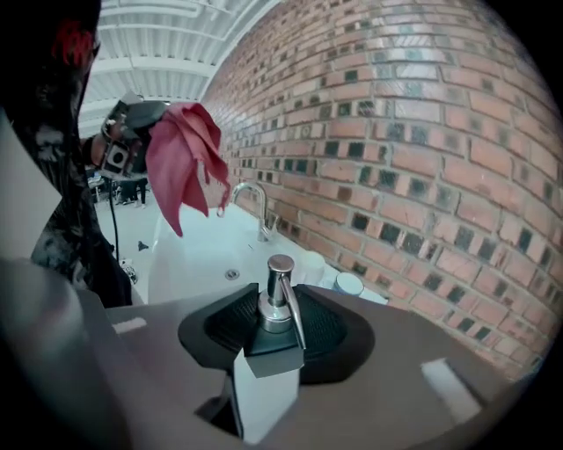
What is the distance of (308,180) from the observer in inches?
17.58

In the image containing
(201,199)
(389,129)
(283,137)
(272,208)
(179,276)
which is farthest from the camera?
(272,208)

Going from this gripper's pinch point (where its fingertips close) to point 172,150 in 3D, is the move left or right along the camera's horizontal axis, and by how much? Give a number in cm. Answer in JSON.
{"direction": "left", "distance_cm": 10.7}

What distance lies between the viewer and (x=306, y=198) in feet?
1.525

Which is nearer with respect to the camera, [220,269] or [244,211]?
[220,269]

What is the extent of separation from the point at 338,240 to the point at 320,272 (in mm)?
113

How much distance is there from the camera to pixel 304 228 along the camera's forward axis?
19.41 inches

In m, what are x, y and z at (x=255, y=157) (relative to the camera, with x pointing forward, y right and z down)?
(0.668, -0.135, -0.334)

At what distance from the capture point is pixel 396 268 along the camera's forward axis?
27.0 cm

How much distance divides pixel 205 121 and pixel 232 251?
49.3cm

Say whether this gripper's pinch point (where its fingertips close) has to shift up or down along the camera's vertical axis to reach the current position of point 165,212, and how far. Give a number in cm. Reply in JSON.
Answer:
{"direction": "up", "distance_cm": 6.3}

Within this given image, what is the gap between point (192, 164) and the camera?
11.7 cm

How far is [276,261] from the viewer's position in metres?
0.101

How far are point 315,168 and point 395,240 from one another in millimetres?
317

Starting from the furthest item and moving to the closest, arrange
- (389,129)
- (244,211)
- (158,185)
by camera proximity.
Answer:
1. (244,211)
2. (389,129)
3. (158,185)

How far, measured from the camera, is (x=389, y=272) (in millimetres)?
284

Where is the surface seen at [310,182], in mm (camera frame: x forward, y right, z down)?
(443, 100, -130)

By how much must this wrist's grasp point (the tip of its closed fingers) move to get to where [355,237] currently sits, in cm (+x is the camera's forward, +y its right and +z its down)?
(24.5, 22.3, -0.2)

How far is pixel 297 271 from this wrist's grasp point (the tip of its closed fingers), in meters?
0.314

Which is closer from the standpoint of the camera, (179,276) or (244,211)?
(179,276)

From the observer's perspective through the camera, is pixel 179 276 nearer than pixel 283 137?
Yes

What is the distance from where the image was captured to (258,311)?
0.312 ft

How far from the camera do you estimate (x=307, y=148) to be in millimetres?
424

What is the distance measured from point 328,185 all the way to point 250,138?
0.563 m

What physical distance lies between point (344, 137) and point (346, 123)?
4.3 cm

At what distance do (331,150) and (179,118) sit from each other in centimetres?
38.7

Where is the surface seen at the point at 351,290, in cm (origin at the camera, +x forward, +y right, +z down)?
(28.1, 17.2, 17.2)
